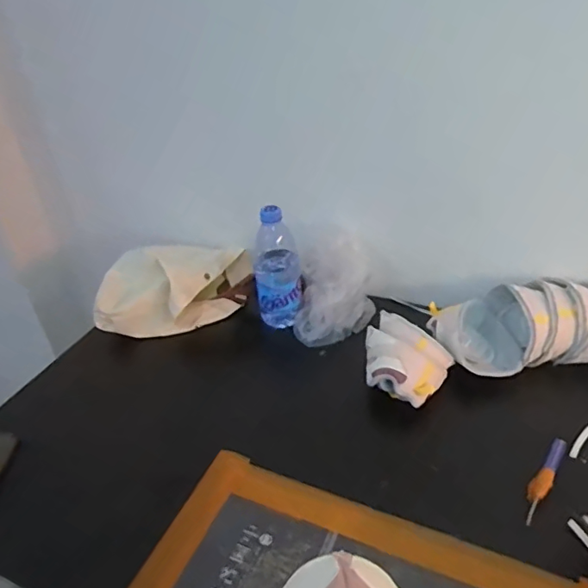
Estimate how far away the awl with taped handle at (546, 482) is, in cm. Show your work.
Edge pixels: (566, 446), (527, 515)
Real size ≈ 8.7 cm
Apparent size = sqrt((566 - 527)^2 + (515 - 446)^2) = 79 px
Focal length ≈ 530 px
Depth = focal length * real size / apparent size = 530 * 8.7 / 79 = 58.4 cm
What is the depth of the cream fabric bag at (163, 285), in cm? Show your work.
Edge pixels: (93, 304), (242, 304)
Real size ≈ 24.5 cm
Apparent size = 242 - 93 = 149 px
Depth = focal length * real size / apparent size = 530 * 24.5 / 149 = 87.1 cm
